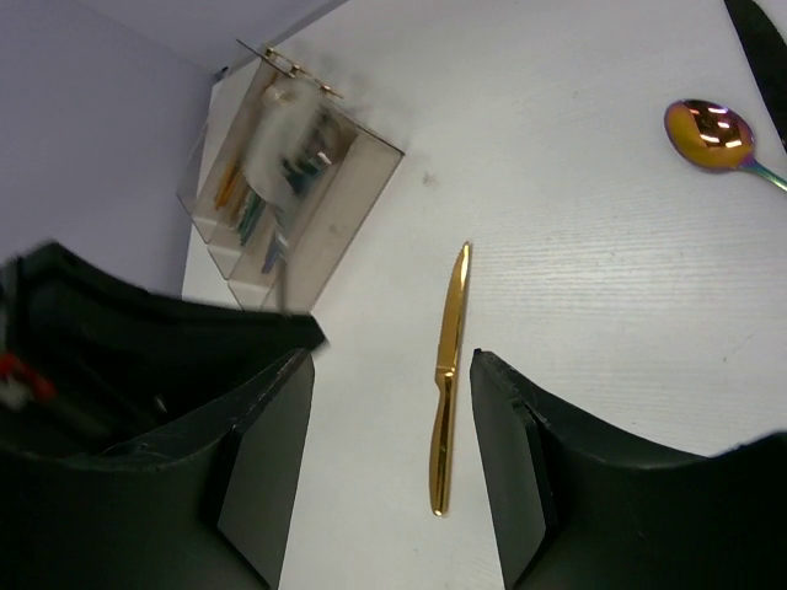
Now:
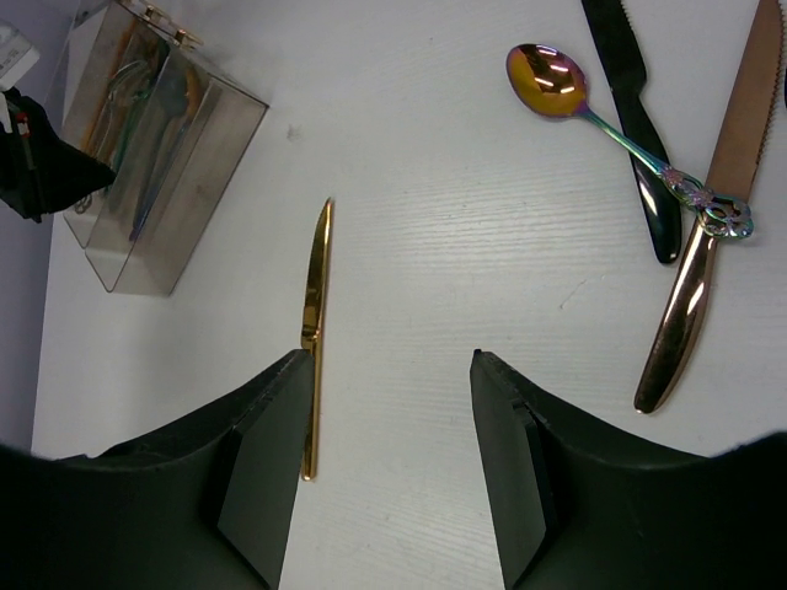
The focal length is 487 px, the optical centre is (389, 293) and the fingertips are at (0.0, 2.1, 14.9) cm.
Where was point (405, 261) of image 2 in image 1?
[547, 305]
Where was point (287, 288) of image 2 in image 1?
[420, 324]
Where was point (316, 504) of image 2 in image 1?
[446, 540]
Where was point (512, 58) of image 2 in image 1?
[671, 114]
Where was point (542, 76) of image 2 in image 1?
[709, 133]
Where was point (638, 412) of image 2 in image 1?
out of view
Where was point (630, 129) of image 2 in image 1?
out of view
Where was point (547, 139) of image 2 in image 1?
[708, 191]
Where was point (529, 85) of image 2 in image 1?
[692, 141]
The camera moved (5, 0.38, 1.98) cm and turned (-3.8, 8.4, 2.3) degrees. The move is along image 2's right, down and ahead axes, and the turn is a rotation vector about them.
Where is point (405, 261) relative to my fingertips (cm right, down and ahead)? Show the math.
Match in image 1: (547, 305)
Lens distortion: small
Without the rotation = (547, 305) rotated by (3.8, -8.4, -2.3) degrees = (471, 268)
Disparity in x = 471 − 405 = 66 px
Pixels from centre = 471 − 389 = 82 px
Depth = (focal length × move right − pixels from centre × move ahead) / disparity = (487 × 5 − 82 × 1.98) / 66 = (2435 − 162.36) / 66 = 2272.64 / 66 = 34.4 cm
Right of the camera = (x − centre x) × depth / focal length = (405 − 389) × 34.4 / 487 = 1.1 cm
Down from the camera = (y − centre y) × depth / focal length = (261 − 293) × 34.4 / 487 = -2.3 cm
Offset = (right, down, depth) − fingertips = (1.1, -2.3, 34.4) − (0.0, 2.1, 14.9) = (1.1, -4.4, 19.5) cm
Between the fingers? no
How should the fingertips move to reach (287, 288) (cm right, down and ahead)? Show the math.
Match in image 1: (420, 324)
Lens distortion: small
Without the rotation = (420, 324) rotated by (3.8, -8.4, -2.3) degrees = (349, 292)
Disparity in x = 349 − 287 = 62 px
Pixels from centre = 349 − 389 = -40 px
Depth = (focal length × move right − pixels from centre × move ahead) / disparity = (487 × 5 − (-40) × 1.98) / 62 = (2435 − (-79.2)) / 62 = 2514.2 / 62 = 40.6 cm
Right of the camera = (x − centre x) × depth / focal length = (287 − 389) × 40.6 / 487 = -8.5 cm
Down from the camera = (y − centre y) × depth / focal length = (288 − 293) × 40.6 / 487 = -0.4 cm
Offset = (right, down, depth) − fingertips = (-8.5, -0.4, 40.6) − (0.0, 2.1, 14.9) = (-8.5, -2.5, 25.7) cm
Between the fingers? no
